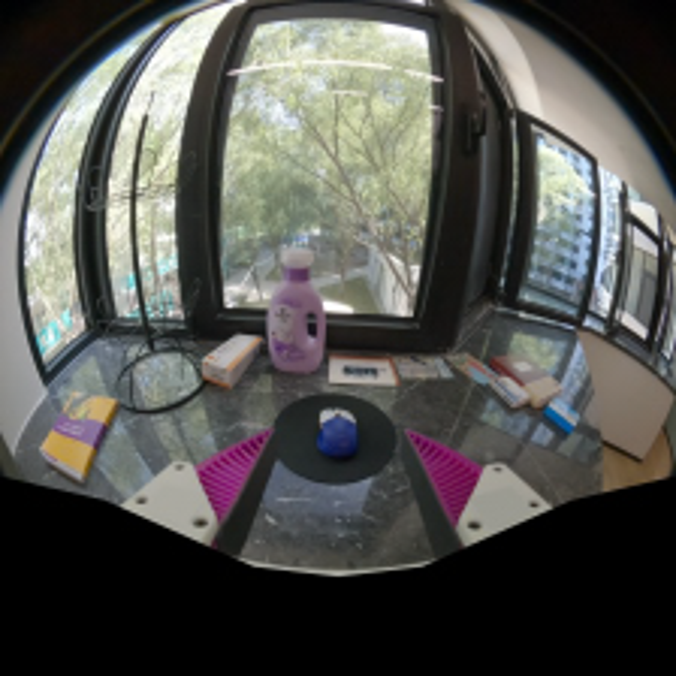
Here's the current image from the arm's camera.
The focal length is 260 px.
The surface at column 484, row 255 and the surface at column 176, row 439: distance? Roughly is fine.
122 cm

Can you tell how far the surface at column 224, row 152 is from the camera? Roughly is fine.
49 cm

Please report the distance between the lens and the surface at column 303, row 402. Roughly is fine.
51 cm

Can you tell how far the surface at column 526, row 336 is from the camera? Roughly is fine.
91 cm

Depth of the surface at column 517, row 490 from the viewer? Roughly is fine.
7 cm

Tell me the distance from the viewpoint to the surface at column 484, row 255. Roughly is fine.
98 cm

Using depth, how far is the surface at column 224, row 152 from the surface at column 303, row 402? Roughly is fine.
63 cm

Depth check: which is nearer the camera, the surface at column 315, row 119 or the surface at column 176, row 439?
the surface at column 176, row 439

